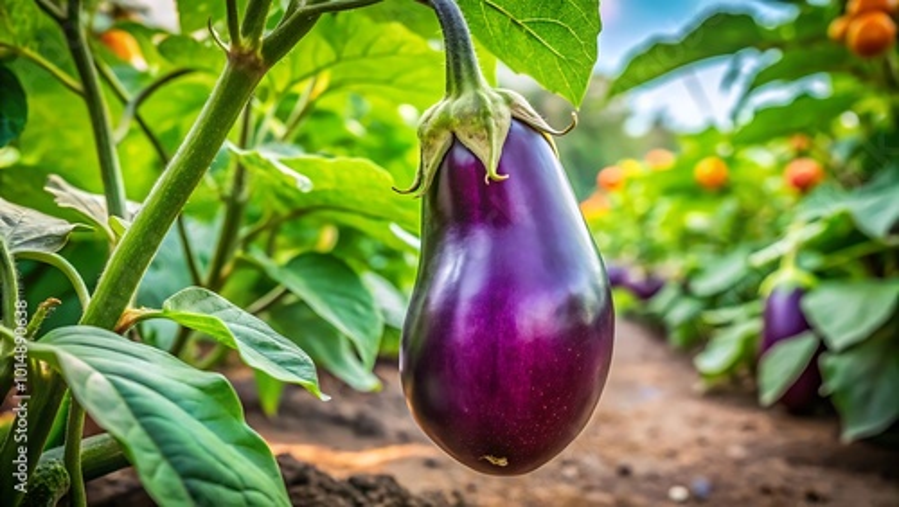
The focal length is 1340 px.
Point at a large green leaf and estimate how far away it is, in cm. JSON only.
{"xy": [331, 186], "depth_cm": 76.2}
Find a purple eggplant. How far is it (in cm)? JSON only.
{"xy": [504, 311], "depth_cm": 54.4}
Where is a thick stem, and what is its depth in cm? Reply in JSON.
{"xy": [171, 193], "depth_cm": 59.0}
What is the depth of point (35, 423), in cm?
56.6
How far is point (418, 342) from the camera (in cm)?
56.4
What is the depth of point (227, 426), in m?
0.520
